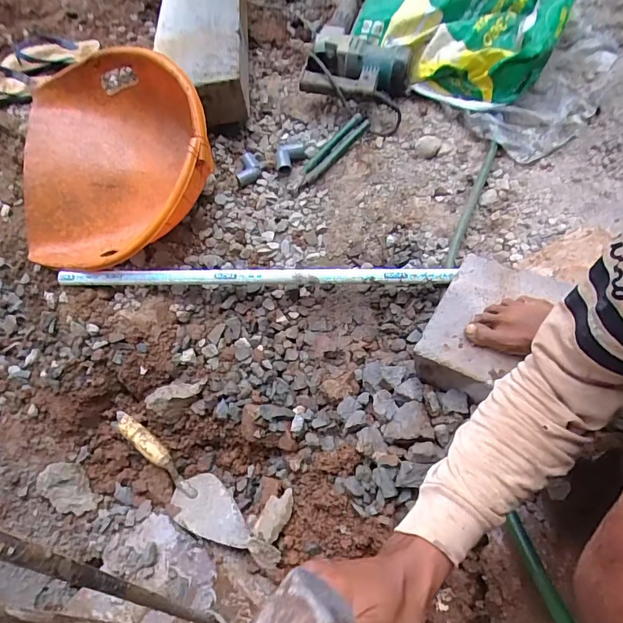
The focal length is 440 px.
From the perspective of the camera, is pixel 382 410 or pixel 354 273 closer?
pixel 382 410

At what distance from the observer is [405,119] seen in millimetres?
1016

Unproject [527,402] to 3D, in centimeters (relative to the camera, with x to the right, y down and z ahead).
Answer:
(19.4, 8.1, 39.2)

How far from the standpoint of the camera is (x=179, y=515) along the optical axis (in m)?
0.705

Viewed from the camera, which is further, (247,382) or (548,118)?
(548,118)

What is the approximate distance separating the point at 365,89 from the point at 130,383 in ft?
2.702

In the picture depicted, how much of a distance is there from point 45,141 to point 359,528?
938mm

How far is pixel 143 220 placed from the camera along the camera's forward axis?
0.883 m

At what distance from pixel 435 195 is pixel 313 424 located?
0.548 metres

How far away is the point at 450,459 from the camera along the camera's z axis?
383mm

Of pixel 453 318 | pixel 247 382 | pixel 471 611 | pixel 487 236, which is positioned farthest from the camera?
pixel 487 236

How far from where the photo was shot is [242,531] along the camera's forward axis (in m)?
0.675

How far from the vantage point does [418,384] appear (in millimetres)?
672

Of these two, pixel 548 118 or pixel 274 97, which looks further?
pixel 274 97

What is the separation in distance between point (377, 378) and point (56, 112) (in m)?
0.851

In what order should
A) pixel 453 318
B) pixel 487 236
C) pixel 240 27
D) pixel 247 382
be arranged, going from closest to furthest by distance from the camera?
pixel 453 318 → pixel 247 382 → pixel 487 236 → pixel 240 27

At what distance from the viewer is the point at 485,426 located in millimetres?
398

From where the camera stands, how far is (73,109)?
91.2cm

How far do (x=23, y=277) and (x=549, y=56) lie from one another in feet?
3.841

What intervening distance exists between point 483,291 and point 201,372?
48.7cm

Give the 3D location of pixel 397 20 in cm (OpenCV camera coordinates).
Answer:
(21.1, -71.2, 106.7)

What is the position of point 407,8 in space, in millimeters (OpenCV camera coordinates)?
(234, -741, 1066)

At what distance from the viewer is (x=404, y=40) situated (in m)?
1.059
